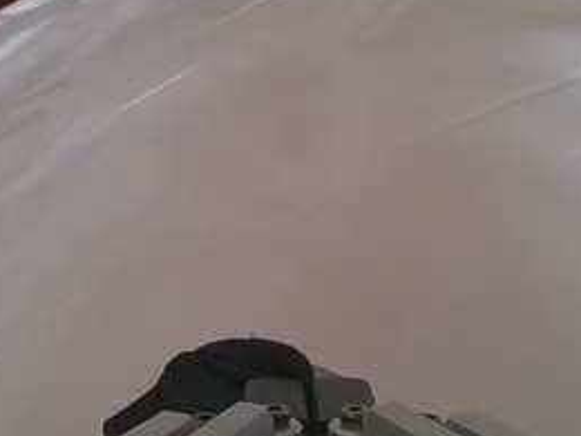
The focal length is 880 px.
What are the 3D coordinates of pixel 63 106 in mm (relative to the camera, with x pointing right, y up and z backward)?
(-212, 105, -809)

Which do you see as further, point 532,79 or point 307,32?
point 307,32

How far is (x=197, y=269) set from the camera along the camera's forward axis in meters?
0.494

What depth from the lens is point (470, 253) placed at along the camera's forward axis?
392 millimetres

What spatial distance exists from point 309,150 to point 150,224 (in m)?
0.113

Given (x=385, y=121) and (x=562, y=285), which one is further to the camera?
(x=385, y=121)

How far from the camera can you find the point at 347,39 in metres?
0.630

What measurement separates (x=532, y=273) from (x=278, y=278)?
0.135 meters

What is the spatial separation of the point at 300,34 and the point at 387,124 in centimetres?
19.9

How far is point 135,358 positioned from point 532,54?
269 millimetres

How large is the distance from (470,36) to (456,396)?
0.881 feet

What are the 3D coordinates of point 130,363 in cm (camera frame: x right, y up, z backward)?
(-8.3, -7.6, -45.5)

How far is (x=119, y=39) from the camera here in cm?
89.2

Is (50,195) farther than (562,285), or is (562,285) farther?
(50,195)

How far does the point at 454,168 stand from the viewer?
442 mm

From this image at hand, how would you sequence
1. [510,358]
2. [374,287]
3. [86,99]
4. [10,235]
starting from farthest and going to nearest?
[86,99] → [10,235] → [374,287] → [510,358]

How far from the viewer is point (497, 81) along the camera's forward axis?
479mm

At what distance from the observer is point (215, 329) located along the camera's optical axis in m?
0.442

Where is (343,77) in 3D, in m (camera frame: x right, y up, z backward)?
(0.035, 0.094, -0.585)

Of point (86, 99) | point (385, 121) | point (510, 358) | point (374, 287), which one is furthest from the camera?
point (86, 99)

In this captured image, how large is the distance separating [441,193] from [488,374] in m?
0.119

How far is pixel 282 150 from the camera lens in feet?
1.803

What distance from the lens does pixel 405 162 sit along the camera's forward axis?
18.46 inches
